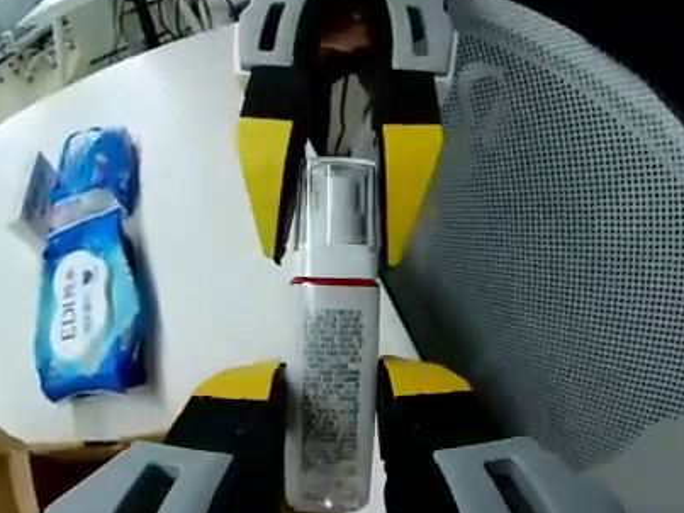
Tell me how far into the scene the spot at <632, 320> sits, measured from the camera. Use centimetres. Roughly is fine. 15 centimetres
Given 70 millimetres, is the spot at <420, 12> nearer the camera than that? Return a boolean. False
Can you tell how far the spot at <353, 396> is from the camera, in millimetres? 101 millimetres
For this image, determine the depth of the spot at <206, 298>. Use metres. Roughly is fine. 0.30 metres
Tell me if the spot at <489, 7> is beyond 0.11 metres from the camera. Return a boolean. True
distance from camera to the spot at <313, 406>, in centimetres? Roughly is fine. 10 centimetres
